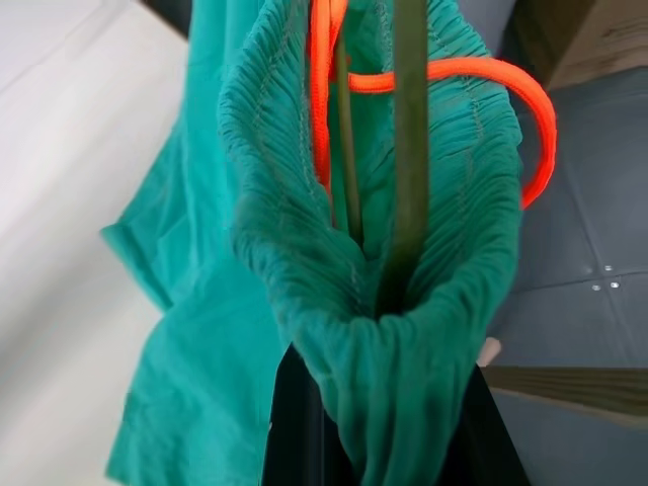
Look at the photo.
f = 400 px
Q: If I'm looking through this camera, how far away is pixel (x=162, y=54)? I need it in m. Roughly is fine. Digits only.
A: 0.37
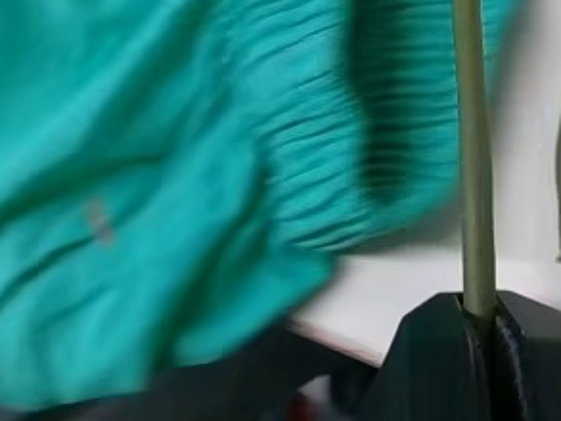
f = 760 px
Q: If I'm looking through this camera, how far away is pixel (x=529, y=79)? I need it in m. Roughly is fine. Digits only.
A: 0.13
